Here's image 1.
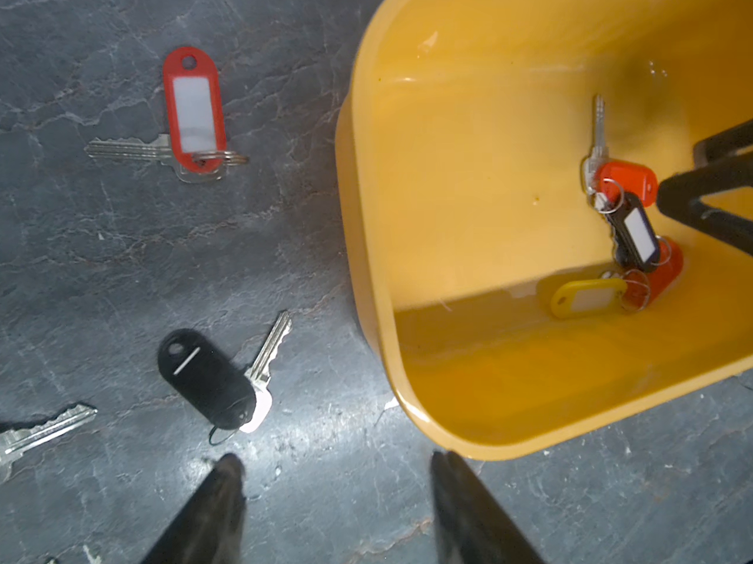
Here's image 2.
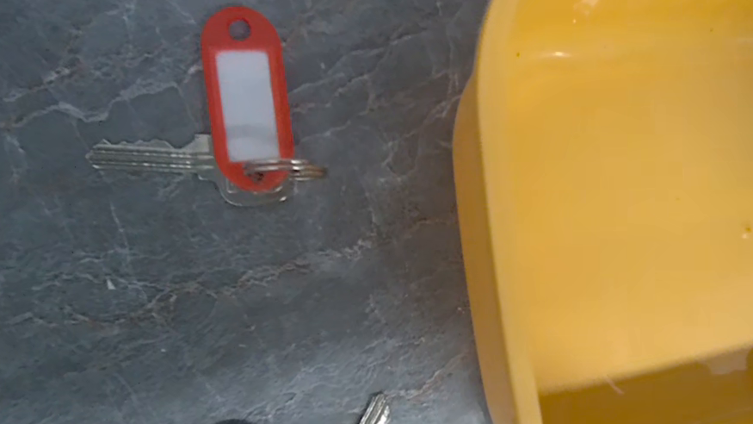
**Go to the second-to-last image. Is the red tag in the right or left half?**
left

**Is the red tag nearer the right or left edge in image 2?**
left

